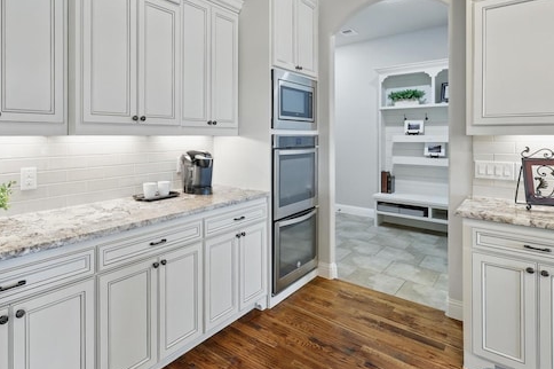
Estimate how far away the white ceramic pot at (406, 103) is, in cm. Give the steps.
Opposite edges: (393, 103), (419, 103)
Actual size ≈ 38.8 cm
Size in pixels = 419 − 393 = 26 px
Focal length ≈ 340 px
Depth = focal length × actual size ÷ size in pixels = 340 × 38.8 ÷ 26 = 507.4 cm
